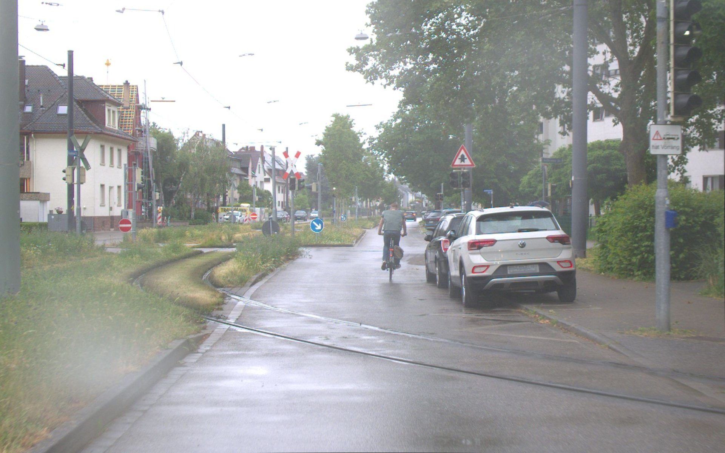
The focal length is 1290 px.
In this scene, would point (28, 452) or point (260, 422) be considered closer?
point (28, 452)

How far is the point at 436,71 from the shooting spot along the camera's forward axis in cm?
4601

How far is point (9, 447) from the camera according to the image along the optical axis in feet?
24.1

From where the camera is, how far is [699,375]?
11559 millimetres

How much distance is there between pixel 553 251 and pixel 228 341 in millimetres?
6871

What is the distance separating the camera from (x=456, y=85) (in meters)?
42.9

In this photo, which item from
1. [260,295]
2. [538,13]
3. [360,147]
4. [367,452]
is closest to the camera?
[367,452]

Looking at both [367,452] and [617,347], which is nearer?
[367,452]

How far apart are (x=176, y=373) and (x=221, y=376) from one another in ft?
1.39

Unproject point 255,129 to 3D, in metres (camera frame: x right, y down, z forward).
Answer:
(-4.50, -3.96, 55.61)

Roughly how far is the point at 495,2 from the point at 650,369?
1130 inches

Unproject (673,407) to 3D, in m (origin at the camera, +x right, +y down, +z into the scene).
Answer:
(2.37, 1.39, 9.78)

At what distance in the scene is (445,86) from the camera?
44.7 m

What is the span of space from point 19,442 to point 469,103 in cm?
3623

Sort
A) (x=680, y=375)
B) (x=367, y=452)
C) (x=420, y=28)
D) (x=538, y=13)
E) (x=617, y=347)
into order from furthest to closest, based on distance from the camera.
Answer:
(x=420, y=28), (x=538, y=13), (x=617, y=347), (x=680, y=375), (x=367, y=452)

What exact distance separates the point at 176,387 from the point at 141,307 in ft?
14.3

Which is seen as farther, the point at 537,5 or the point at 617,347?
the point at 537,5

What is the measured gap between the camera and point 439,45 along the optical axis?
150 feet

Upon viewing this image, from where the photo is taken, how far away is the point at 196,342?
44.2ft

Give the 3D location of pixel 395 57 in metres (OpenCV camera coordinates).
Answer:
(1.23, -5.62, 44.63)

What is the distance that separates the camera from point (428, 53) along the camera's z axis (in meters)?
43.1

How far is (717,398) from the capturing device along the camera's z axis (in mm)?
10256

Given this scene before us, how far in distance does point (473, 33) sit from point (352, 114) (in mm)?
23450
